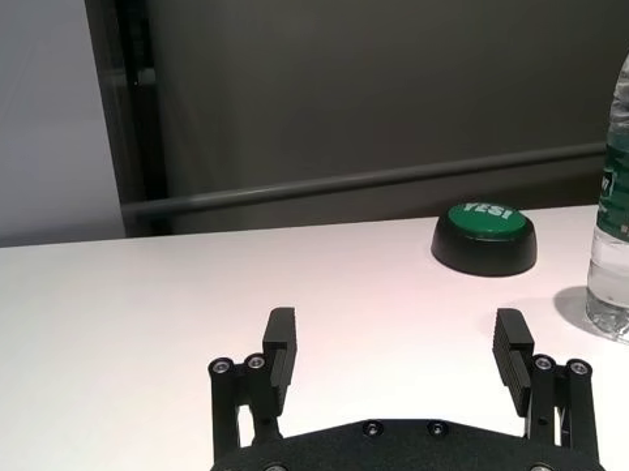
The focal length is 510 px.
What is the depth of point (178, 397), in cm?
27.0
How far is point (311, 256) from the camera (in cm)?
42.5
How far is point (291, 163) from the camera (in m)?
0.89
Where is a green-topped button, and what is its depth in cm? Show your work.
Pixel: (482, 238)
Opposite edges: (433, 239), (534, 239)
Apparent size = 534 - 433 = 101 px
Real size ~ 8.0 cm
Depth = focal length * real size / apparent size = 510 * 8.0 / 101 = 40.4 cm
